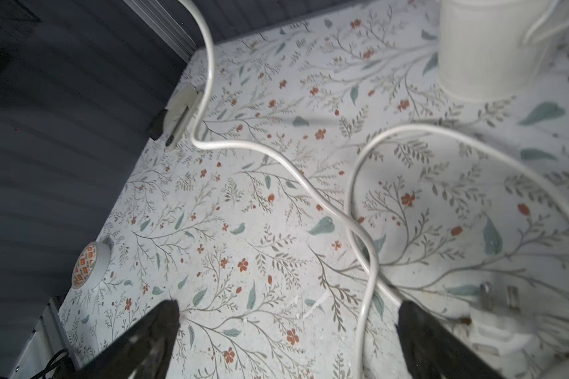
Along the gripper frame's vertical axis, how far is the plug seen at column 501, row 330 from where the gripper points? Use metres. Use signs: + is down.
0.071
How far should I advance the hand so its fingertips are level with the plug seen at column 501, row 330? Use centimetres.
4.0
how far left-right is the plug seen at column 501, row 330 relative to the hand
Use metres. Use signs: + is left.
-0.151
